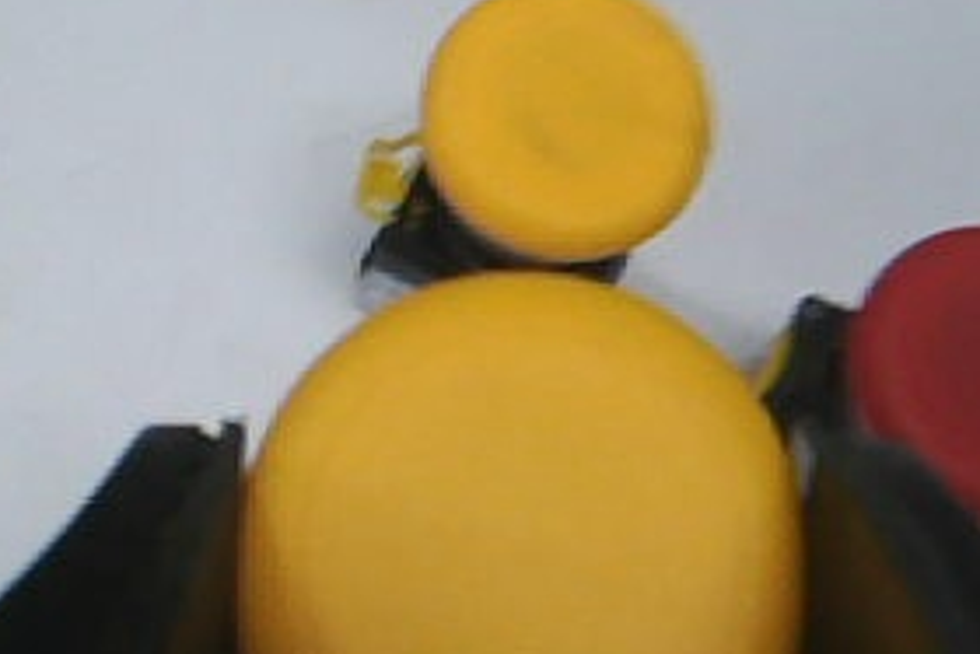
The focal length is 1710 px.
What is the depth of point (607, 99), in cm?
21.8
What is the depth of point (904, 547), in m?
0.102
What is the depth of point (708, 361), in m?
0.123
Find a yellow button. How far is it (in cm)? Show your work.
Position in the image: (526, 529)
Endpoints: (239, 578), (799, 578)
Span in pixels = 799 - 239 = 560 px
Physical span ≈ 3.8 cm
Distance from the camera = focal length * physical span / span in pixels = 1710 * 3.8 / 560 = 11.6 cm
